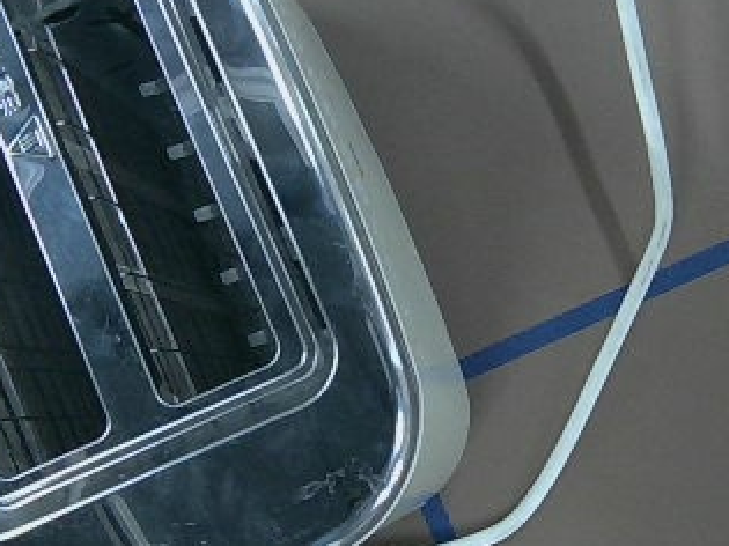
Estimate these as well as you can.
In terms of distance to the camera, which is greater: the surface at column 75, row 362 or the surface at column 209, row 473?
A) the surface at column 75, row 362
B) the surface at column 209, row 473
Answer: A
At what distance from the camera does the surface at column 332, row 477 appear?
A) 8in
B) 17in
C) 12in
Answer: C
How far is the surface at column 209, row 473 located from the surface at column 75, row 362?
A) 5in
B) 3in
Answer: A
